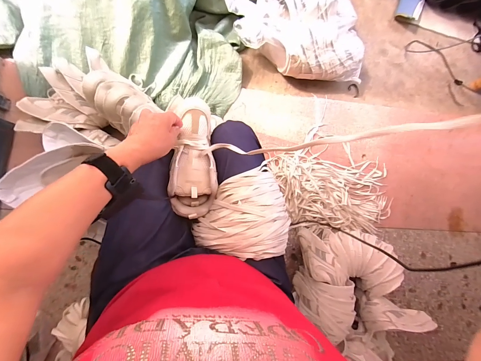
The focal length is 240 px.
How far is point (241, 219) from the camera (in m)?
0.42
